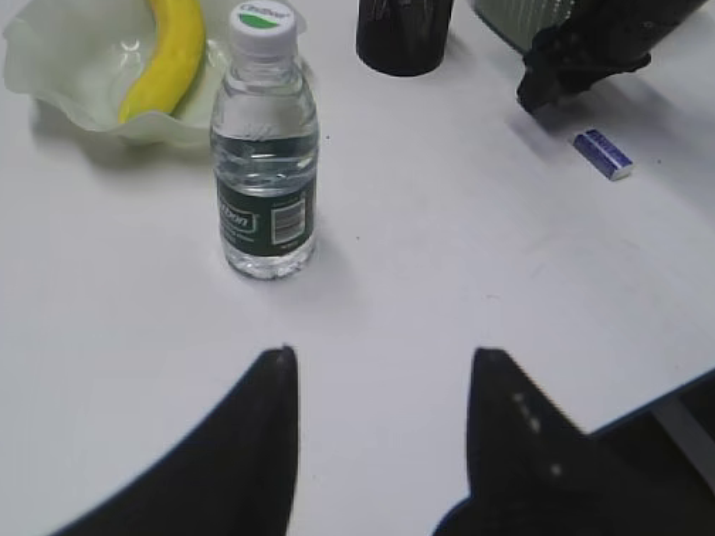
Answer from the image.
If a flash went off at the camera, which object would its light reach last, the eraser @ <592, 145> or the bottle @ <264, 136>? -> the eraser
If the lens is focused on the bottle @ <264, 136>, should I tell the photographer to turn the focus nearer or farther to sharpen the eraser @ <592, 145>? -> farther
For someone facing the camera, would it be right to tell them the eraser @ <592, 145> is on their right compared to the bottle @ <264, 136>? -> no
After the wrist spins the camera 180 degrees about its viewing axis, where does the eraser @ <592, 145> appear, left or right? -> left
